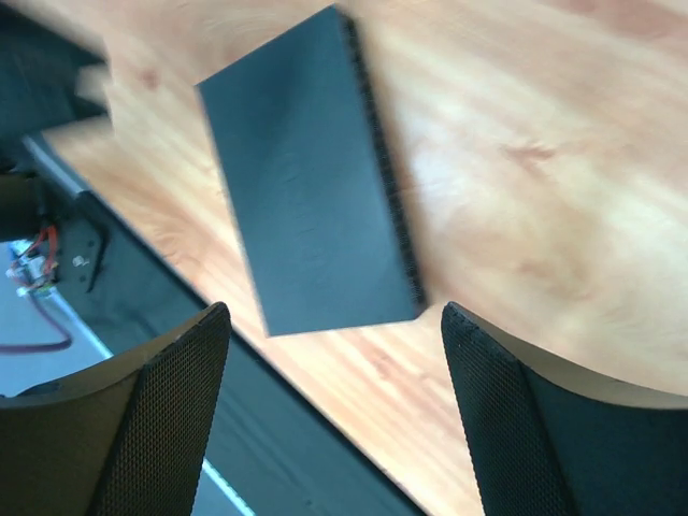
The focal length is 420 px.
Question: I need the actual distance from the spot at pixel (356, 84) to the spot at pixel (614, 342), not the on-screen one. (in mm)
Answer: Approximately 168 mm.

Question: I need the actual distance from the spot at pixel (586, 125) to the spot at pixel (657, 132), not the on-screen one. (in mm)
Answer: Approximately 25 mm.

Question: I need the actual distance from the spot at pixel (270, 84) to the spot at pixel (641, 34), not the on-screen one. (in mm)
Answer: Approximately 166 mm.

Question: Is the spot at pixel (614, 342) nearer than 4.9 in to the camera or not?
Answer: nope

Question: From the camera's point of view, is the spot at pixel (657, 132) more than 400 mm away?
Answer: nope

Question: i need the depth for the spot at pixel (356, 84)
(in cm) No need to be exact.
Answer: Depth: 20 cm.

